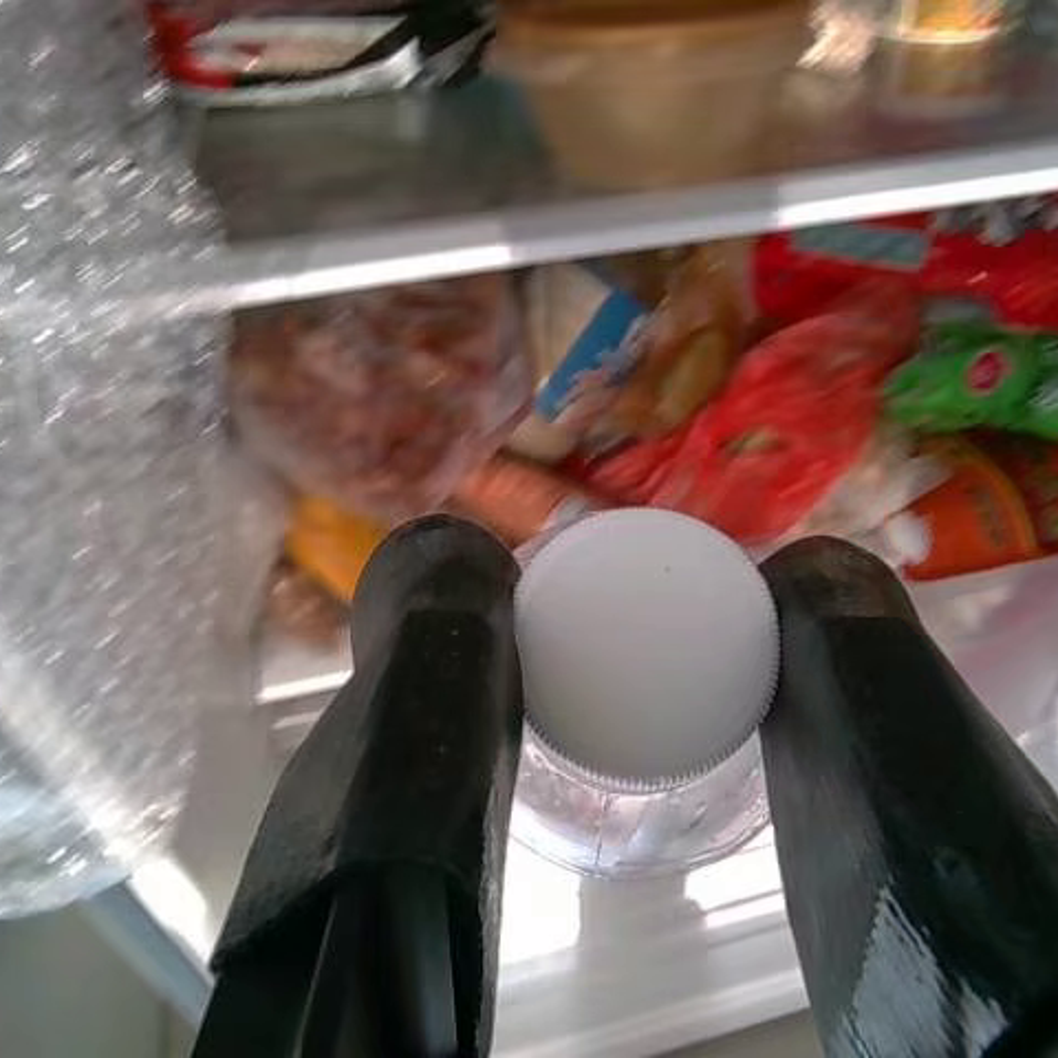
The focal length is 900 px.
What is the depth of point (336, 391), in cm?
38.7
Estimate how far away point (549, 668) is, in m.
0.089
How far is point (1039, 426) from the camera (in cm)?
48.5
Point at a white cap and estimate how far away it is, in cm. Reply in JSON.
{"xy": [646, 616], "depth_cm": 9.0}
